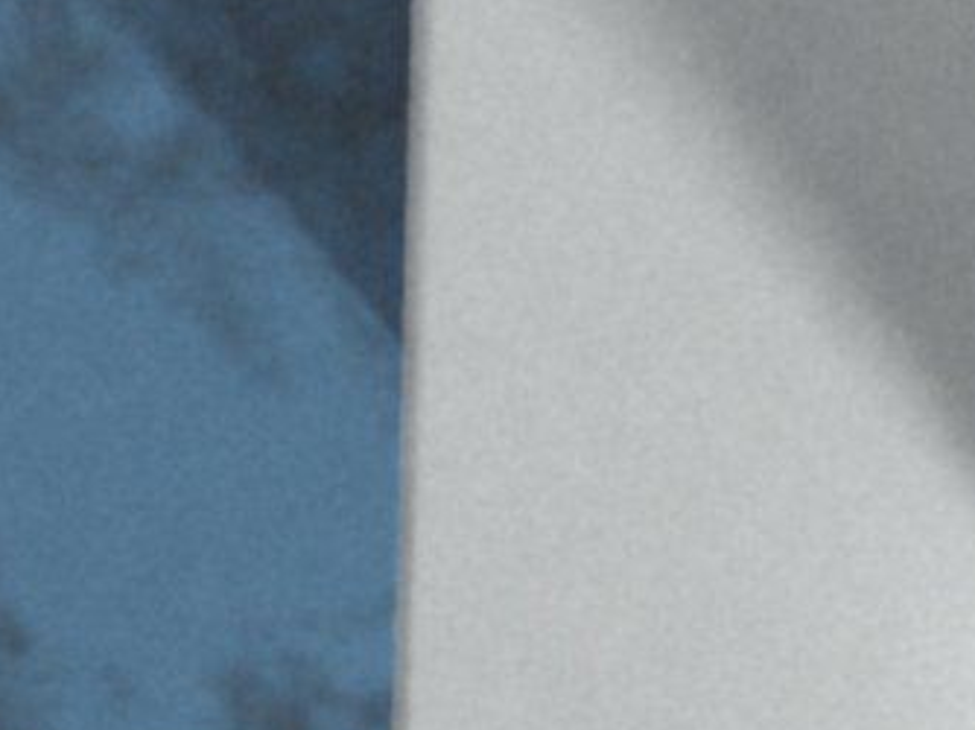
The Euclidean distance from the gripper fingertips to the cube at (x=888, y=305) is 4.2 centimeters.
